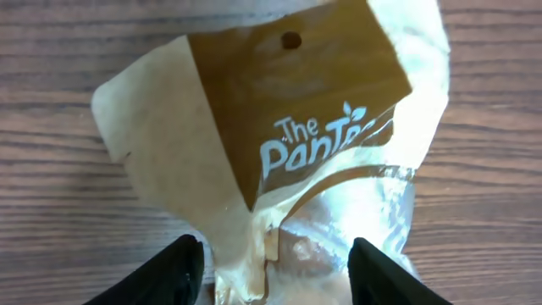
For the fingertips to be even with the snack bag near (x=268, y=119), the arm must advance 16 mm.
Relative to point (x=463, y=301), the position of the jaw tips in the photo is higher.
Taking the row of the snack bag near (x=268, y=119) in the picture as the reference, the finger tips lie below it.
